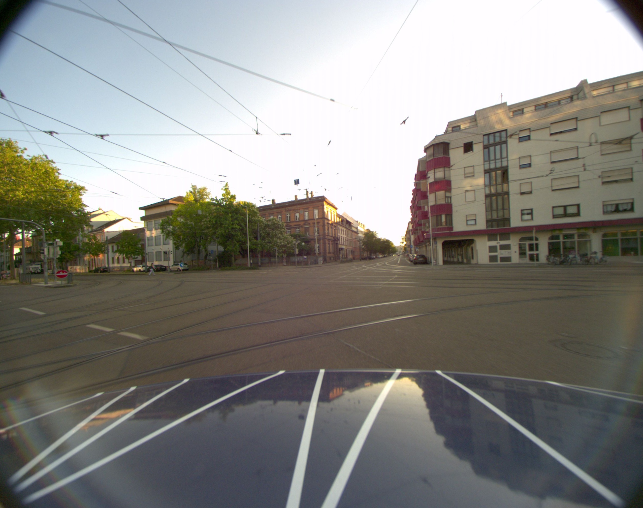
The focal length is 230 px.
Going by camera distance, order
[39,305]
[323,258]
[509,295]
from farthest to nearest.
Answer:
[323,258], [39,305], [509,295]

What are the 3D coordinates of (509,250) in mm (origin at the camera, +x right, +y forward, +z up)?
(20107, 24245, 685)

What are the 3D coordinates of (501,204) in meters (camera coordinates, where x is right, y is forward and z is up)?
(21.22, 26.72, 6.17)

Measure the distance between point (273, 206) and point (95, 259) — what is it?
5588cm

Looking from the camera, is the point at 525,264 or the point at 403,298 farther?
the point at 525,264

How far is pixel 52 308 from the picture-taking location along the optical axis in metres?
9.21

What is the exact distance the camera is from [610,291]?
7.96 m

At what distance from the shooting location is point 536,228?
73.2ft

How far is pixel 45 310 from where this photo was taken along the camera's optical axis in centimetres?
885

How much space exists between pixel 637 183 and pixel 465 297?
27.1 meters

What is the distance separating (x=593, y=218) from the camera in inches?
842

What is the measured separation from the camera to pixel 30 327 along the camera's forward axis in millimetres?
6514

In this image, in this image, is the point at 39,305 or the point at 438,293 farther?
the point at 39,305

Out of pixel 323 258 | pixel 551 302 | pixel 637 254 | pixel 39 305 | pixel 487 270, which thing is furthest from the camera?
pixel 323 258

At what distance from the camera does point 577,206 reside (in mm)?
22037

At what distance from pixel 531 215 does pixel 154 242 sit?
68687mm

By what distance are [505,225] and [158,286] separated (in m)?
33.0

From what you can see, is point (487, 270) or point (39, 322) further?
point (487, 270)

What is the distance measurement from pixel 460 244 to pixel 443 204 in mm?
9952

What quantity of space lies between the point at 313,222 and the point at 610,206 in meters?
45.9

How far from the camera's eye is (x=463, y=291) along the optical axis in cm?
907

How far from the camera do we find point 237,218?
35.5m

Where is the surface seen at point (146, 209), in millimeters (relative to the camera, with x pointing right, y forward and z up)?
(-42897, 55078, 11424)
